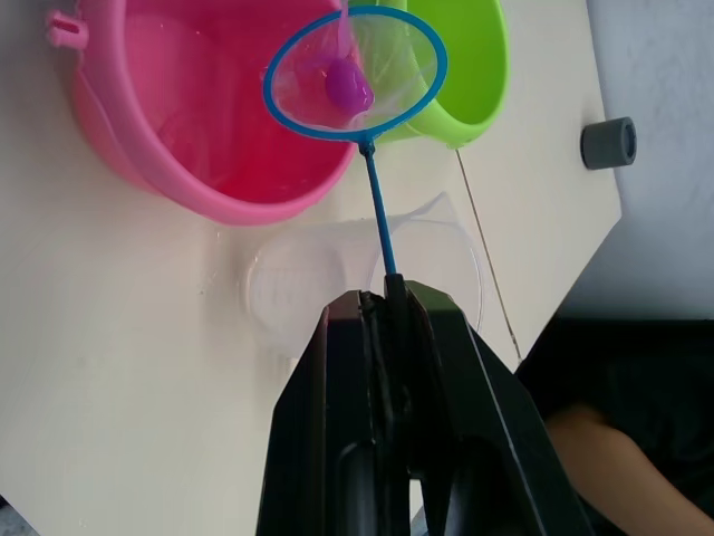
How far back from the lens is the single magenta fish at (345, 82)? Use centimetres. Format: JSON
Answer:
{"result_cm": 17.0}
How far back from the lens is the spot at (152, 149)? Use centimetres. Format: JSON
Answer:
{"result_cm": 14.8}
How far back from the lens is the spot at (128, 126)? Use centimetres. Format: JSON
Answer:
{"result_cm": 14.5}
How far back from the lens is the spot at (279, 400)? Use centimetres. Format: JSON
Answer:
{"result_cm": 6.5}
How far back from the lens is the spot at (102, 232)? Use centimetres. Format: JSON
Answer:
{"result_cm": 20.1}
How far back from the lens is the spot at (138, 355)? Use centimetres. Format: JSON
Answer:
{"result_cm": 21.3}
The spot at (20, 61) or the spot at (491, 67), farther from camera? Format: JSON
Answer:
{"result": "spot at (491, 67)"}
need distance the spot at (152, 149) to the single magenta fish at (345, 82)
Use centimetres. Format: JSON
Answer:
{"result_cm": 7.6}
